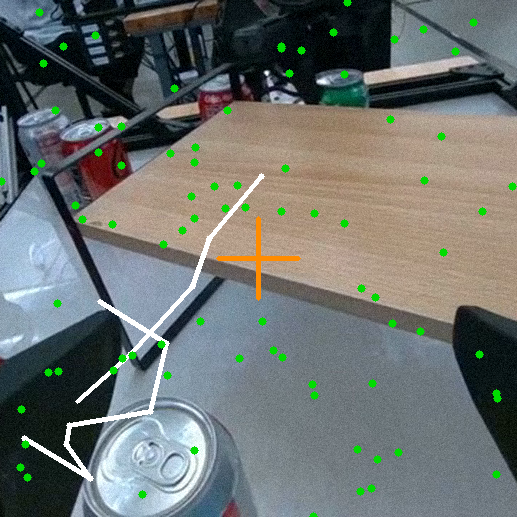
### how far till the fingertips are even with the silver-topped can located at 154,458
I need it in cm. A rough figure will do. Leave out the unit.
5

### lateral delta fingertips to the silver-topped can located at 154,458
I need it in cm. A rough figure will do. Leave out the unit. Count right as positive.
-5

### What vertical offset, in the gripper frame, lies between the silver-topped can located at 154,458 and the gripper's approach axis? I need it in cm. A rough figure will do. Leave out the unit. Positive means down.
8

